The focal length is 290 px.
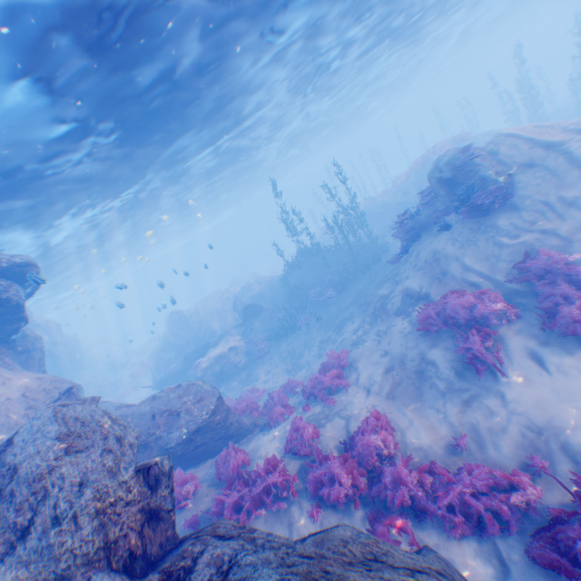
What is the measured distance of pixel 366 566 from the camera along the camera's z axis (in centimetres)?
340

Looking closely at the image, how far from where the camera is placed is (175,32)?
30.2 feet

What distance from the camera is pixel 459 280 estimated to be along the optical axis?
33.7ft

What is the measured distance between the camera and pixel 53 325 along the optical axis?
2555 centimetres

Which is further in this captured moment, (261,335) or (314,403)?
(261,335)

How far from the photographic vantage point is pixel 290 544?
13.4ft

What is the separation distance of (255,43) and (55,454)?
1513cm

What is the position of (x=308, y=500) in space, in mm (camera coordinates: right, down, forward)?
(408, 4838, 6688)

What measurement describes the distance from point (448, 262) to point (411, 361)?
13.8ft

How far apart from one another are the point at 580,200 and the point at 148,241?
4304 centimetres

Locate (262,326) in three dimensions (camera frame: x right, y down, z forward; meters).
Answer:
(-2.15, 2.79, 22.61)

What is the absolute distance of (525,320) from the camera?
8039 millimetres

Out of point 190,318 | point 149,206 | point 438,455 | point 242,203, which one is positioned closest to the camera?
point 438,455

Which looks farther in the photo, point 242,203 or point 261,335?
point 242,203

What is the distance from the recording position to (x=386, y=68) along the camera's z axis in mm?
27297

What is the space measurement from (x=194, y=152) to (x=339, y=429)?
18960mm

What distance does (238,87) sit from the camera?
14742 millimetres

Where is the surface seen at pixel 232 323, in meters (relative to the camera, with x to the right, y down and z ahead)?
(-4.56, 2.62, 23.00)

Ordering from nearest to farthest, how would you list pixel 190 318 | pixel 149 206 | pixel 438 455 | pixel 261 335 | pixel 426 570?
pixel 426 570 → pixel 438 455 → pixel 261 335 → pixel 149 206 → pixel 190 318

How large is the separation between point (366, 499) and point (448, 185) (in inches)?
490

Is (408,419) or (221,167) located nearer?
(408,419)

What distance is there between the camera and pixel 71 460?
4.86 m

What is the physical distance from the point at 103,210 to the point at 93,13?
14915 mm
